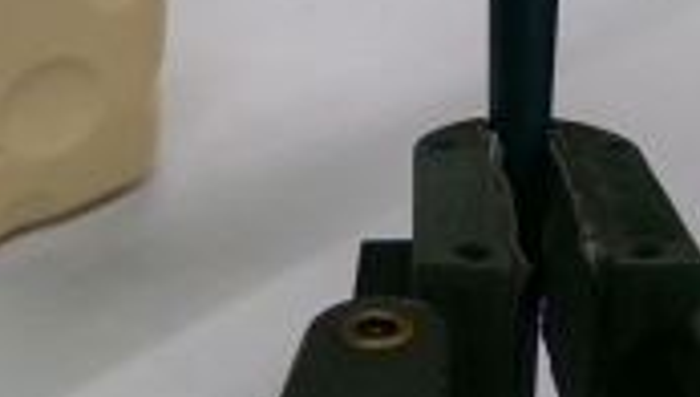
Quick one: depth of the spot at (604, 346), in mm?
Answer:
78 mm
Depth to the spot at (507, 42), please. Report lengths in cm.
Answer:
8.8 cm
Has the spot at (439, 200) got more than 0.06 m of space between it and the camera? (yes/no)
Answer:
yes
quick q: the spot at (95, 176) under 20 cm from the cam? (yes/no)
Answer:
no
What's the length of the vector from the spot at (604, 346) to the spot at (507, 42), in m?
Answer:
0.032 m
